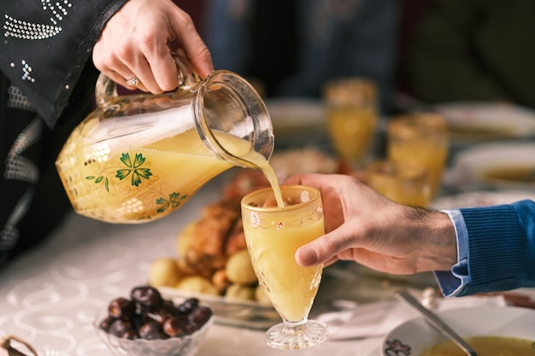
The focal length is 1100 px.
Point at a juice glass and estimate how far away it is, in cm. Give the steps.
Position in the image: (280, 260)
Opposite edges: (280, 187), (297, 347)
Size in pixels = √((297 - 280)² + (347 - 187)²) = 161 px
True size ≈ 15.4 cm
Depth = focal length · true size / size in pixels = 1100 · 15.4 / 161 = 105.2 cm
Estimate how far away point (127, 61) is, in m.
1.055
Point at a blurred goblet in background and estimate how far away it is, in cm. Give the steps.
Position in the image: (351, 118)
Opposite edges: (349, 78), (354, 168)
Size in pixels = √((354 - 349)² + (168 - 78)²) = 90 px
True size ≈ 14.3 cm
Depth = focal length · true size / size in pixels = 1100 · 14.3 / 90 = 174.8 cm
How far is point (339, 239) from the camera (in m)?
1.014
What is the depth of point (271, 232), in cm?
102.4
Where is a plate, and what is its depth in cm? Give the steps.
Position in the image: (230, 309)
Opposite edges: (158, 289), (279, 322)
Size in pixels = √((279 - 158)² + (322 - 289)²) = 125 px
True size ≈ 13.2 cm
Depth = focal length · true size / size in pixels = 1100 · 13.2 / 125 = 116.2 cm
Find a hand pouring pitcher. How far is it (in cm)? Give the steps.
Position in the image: (161, 144)
Opposite edges: (64, 185), (264, 105)
Size in pixels = √((264 - 64)² + (185 - 105)²) = 215 px
True size ≈ 20.8 cm
Depth = focal length · true size / size in pixels = 1100 · 20.8 / 215 = 106.4 cm
